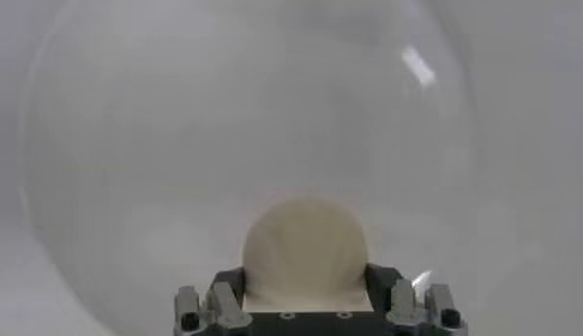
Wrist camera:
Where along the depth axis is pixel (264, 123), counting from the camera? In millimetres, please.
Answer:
299
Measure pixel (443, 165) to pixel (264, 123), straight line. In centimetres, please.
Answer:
15.5
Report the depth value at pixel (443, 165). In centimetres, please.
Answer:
33.4
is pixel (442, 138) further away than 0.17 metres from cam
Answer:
yes
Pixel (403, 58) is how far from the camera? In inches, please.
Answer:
12.3
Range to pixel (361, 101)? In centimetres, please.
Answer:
31.4
